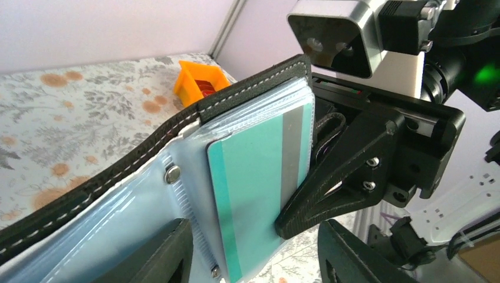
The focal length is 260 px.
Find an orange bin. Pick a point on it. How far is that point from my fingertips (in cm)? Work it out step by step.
Where the fingertips would meet: at (255, 233), depth ≈ 9.5 cm
Orange bin: at (212, 72), depth ≈ 68.6 cm
Ahead = object depth - fingertip depth = 68.6 - 9.5 = 59.1 cm
Right of the fingertips ≈ -10.5 cm
Down from the fingertips ≈ -21.9 cm
Distance = sqrt(ahead^2 + right^2 + down^2) = sqrt(59.1^2 + (-10.5)^2 + (-21.9)^2) = 63.9 cm
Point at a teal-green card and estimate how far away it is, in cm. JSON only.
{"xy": [259, 157], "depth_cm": 10.6}
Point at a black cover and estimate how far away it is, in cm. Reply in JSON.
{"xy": [30, 230], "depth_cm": 6.2}
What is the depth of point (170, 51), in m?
0.759
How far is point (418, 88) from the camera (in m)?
0.144
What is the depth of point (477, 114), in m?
0.666
